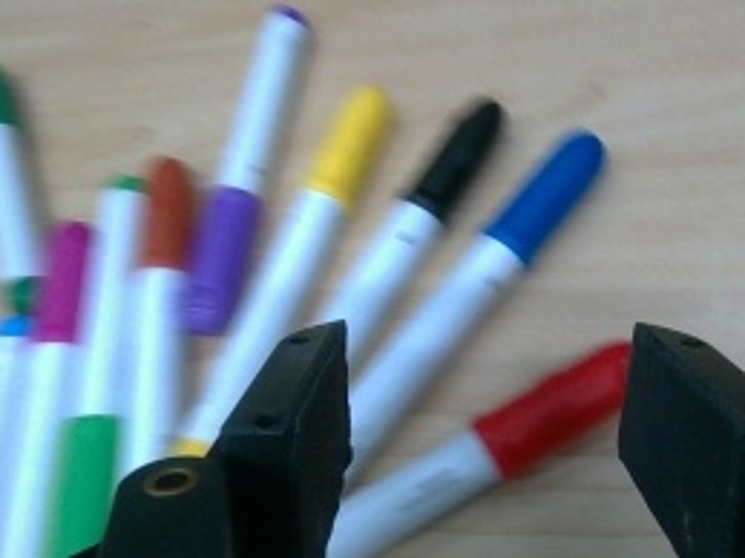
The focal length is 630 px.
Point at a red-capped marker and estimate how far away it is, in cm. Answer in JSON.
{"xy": [513, 438], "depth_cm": 14.8}
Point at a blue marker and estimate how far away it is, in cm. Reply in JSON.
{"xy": [398, 375], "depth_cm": 16.2}
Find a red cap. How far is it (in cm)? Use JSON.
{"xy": [576, 398], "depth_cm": 15.1}
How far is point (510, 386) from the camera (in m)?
0.169
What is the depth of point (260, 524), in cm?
7.6
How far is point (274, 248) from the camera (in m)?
0.187
